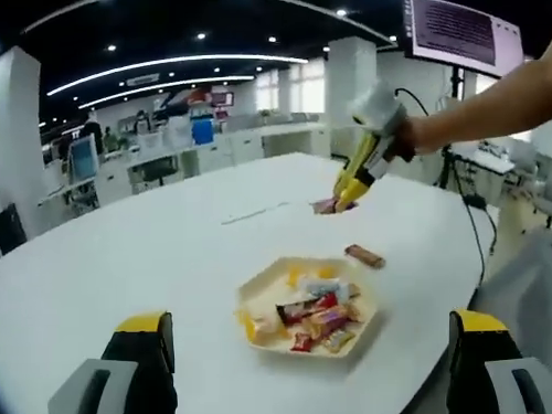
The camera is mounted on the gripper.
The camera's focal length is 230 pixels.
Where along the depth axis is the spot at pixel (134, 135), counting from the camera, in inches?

Looks like 186.6 inches.

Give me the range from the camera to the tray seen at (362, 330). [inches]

The depth is 10.3 inches.

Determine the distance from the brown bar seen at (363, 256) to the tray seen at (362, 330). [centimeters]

Estimated: 19.6 centimeters.

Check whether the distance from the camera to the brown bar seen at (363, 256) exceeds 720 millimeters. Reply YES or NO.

NO

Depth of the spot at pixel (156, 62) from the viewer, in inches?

It's roughly 154.9 inches from the lens.

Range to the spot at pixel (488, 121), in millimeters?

Estimated at 224 millimeters.

